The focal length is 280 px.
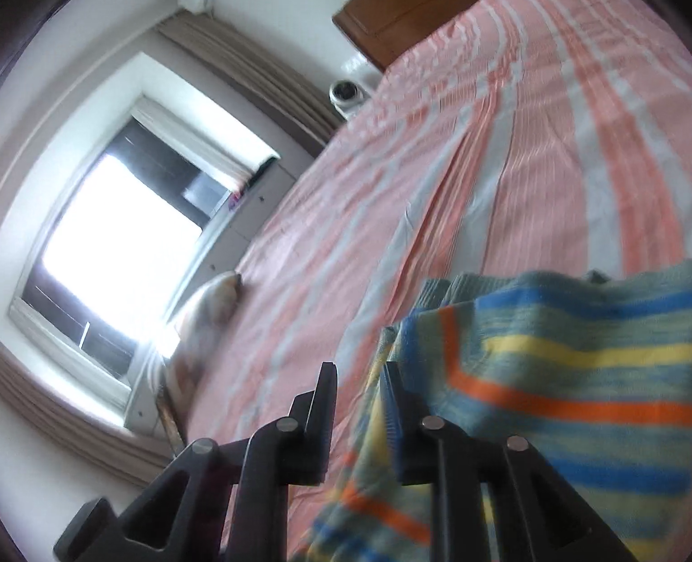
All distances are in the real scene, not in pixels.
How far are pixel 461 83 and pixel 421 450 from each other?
0.626 m

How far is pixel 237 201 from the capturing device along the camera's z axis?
2.181 m

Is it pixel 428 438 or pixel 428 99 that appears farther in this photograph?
pixel 428 99

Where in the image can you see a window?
(111, 242)

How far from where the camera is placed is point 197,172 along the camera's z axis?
7.510 ft

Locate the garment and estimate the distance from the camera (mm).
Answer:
(553, 387), 92 mm

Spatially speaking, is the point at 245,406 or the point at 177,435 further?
the point at 177,435

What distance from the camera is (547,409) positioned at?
0.089 m

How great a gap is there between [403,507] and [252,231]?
193.8 cm

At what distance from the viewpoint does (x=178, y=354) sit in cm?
47.6

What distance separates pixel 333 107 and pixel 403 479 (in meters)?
2.302

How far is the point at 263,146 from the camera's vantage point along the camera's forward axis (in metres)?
1.885

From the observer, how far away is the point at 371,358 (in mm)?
191

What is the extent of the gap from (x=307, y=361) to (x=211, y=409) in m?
0.229

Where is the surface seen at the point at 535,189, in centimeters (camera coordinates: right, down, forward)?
(14.4, -7.2, 16.7)

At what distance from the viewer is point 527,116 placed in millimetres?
220

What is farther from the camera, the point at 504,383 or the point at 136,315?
the point at 136,315

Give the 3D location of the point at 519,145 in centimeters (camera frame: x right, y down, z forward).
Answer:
(16.6, -13.5, 20.7)

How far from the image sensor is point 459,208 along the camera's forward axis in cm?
21.8
